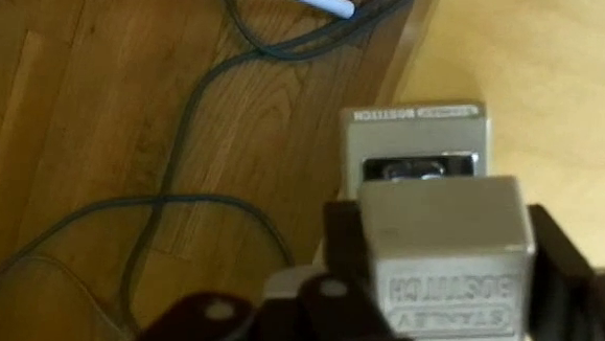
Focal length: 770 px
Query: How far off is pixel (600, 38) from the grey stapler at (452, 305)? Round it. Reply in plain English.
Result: 0.08 m or so.
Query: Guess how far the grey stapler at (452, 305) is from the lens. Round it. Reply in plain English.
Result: About 0.15 m.
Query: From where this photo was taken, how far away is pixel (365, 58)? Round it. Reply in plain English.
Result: It's roughly 0.93 m from the lens.
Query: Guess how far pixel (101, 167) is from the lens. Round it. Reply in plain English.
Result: Looks like 0.99 m.
